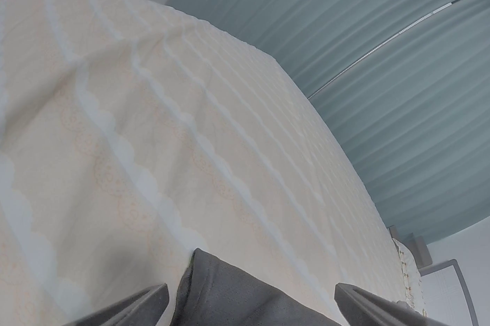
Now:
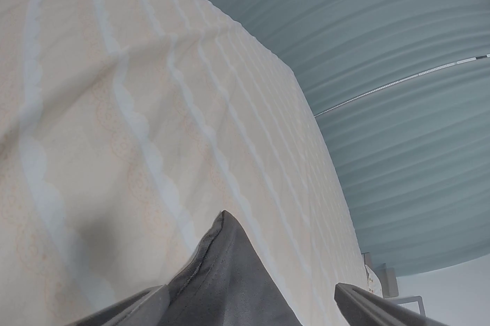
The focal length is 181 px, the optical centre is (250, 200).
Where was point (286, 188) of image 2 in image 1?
[288, 166]
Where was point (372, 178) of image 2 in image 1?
[381, 147]
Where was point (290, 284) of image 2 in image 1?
[313, 268]
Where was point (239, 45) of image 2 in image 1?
[209, 39]
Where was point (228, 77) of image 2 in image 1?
[202, 67]
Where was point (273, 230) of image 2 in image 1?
[282, 211]
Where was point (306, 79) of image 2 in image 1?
[290, 63]
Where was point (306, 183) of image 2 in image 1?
[311, 160]
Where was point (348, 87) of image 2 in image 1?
[335, 61]
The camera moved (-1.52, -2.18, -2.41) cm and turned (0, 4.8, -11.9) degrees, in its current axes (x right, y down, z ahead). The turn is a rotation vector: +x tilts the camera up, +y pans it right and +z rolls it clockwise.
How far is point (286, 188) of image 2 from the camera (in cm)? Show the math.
In image 1: (288, 166)
Lens distortion: small
With the camera's turn undone = (288, 166) rotated by (0, -4.8, 11.9) degrees = (279, 173)
Disparity in y = 173 - 188 = -15 px
Pixels from centre = 173 - 200 = -27 px
Depth = (focal length × move down - pixels from centre × move ahead) / disparity = (181 × (-2.18) - (-27) × (-2.41)) / (-15) = (-394.58 - 65.07) / (-15) = -459.65 / (-15) = 30.6 cm
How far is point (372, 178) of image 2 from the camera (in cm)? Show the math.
In image 1: (381, 147)
Lens distortion: too large to triangulate
Depth ≈ 120.8 cm
